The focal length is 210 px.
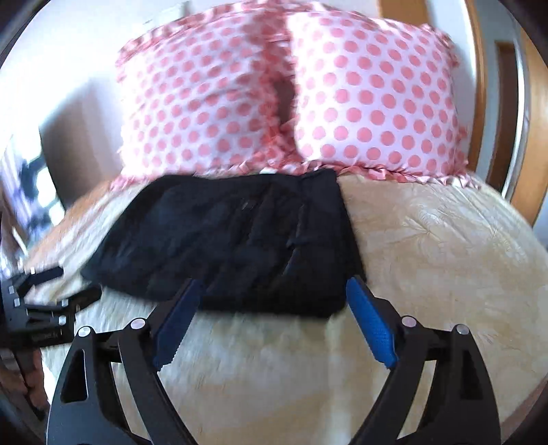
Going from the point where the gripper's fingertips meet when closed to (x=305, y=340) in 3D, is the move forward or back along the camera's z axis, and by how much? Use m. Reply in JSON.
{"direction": "forward", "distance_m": 0.024}

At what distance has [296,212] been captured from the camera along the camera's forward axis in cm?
24.6

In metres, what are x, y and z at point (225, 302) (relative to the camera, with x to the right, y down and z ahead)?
(-0.038, 0.062, 0.161)

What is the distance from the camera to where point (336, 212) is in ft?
0.750

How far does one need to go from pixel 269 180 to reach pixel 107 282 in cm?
26.6

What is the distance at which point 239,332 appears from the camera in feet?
0.542

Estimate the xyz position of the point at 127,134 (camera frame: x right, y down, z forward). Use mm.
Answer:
(-379, -237, 423)

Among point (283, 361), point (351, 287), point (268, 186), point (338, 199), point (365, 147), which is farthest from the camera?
point (365, 147)

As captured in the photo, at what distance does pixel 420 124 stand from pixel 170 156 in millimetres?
535

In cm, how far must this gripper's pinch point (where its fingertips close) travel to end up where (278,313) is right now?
6.4

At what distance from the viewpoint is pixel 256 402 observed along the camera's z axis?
0.372 feet

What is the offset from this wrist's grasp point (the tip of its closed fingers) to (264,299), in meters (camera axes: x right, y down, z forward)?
(-0.007, 0.021, 0.028)

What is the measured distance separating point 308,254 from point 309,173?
0.578ft

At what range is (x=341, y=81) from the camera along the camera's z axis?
0.324 meters

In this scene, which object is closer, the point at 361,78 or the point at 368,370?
the point at 368,370

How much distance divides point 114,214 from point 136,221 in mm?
157

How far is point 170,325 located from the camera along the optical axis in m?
0.072

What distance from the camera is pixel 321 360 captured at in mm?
137

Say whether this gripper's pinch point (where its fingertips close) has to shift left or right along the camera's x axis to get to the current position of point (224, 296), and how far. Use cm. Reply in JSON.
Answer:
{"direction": "left", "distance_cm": 3.9}

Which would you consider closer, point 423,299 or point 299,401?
point 299,401

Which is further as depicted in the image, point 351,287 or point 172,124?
point 172,124

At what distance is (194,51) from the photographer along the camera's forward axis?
345 mm

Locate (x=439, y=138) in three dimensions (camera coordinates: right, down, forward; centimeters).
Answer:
(35.1, -18.2, 31.2)

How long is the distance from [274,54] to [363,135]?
276 millimetres

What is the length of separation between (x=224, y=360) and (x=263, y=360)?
0.032 m

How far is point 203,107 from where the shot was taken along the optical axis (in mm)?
390

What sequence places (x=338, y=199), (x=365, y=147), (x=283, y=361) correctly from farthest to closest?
(x=365, y=147)
(x=338, y=199)
(x=283, y=361)
